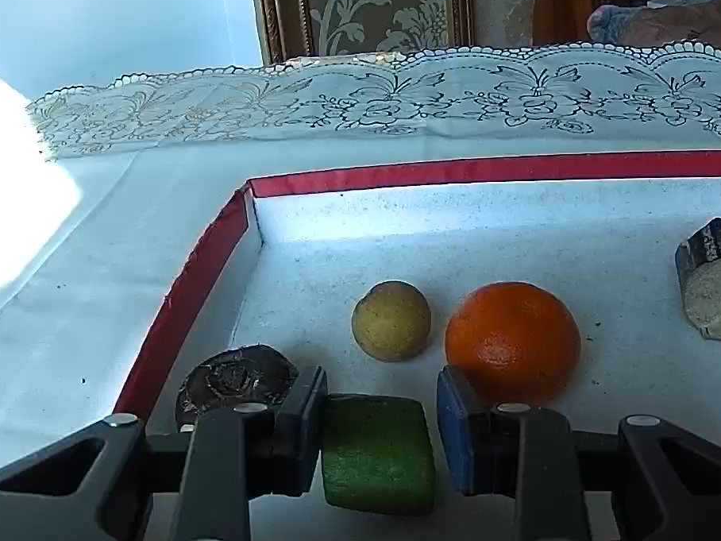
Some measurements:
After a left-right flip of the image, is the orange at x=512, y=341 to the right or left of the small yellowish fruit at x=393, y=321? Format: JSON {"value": "left"}
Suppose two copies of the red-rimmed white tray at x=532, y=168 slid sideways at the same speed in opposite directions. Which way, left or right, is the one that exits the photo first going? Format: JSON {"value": "right"}
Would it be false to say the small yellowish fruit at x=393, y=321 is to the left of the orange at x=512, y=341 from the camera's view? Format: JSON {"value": "no"}
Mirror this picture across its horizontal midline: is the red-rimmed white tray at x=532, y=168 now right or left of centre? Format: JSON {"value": "right"}
